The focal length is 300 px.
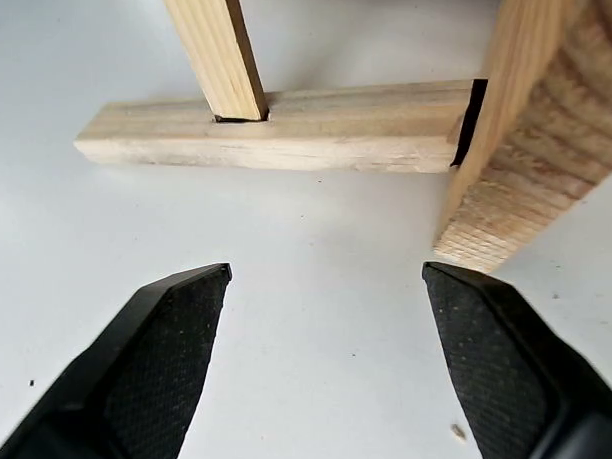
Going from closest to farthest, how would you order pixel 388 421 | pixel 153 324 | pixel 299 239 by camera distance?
pixel 153 324 < pixel 388 421 < pixel 299 239

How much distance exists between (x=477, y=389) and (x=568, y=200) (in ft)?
0.193

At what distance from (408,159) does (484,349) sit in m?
0.110

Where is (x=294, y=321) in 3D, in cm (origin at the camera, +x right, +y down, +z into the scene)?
(-0.5, 4.1, 13.2)

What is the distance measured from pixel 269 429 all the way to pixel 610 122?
13.8 cm

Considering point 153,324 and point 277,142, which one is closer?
point 153,324

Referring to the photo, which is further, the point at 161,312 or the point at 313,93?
the point at 313,93

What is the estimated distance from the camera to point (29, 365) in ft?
0.496

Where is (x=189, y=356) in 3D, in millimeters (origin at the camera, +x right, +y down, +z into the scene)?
(-29, 31, 73)

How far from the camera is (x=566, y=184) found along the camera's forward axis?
0.260ft

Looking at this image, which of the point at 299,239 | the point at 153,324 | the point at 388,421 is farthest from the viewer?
the point at 299,239

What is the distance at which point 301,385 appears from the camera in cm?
11.8

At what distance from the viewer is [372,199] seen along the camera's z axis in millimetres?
157

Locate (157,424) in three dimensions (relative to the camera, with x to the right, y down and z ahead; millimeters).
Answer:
(-30, 39, 59)

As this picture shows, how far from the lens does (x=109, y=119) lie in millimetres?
216

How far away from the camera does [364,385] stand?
0.113 meters

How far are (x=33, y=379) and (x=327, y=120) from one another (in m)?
0.196

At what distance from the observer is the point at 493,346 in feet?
0.197

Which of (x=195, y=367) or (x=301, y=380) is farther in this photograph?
(x=301, y=380)

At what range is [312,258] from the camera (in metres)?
0.146

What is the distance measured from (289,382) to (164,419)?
0.067 m

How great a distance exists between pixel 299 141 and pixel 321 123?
0.049 ft

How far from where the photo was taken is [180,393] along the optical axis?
6.8cm
